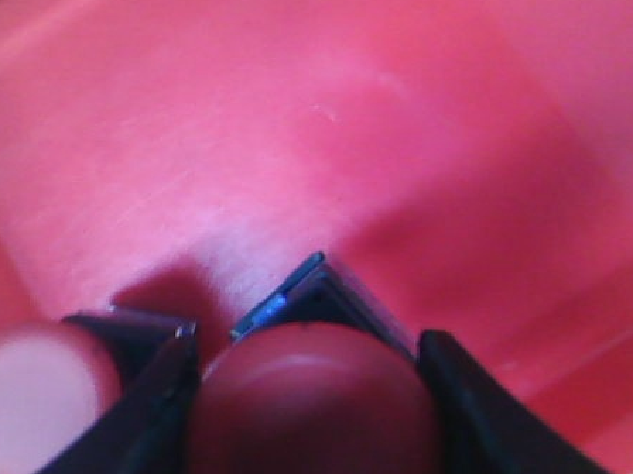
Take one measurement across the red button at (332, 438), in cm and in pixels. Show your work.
True size ≈ 3.3 cm
Edge pixels: (190, 438), (438, 438)
Size in pixels = 438 - 190 = 248 px
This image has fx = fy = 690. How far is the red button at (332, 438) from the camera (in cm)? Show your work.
Distance from the camera = focal length × true size / size in pixels = 690 × 3.3 / 248 = 9.2 cm
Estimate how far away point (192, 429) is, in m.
0.094
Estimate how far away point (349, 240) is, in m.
0.230
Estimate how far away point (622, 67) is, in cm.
22.6
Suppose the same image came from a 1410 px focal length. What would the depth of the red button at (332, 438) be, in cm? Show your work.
Distance from the camera = focal length × true size / size in pixels = 1410 × 3.3 / 248 = 18.8 cm
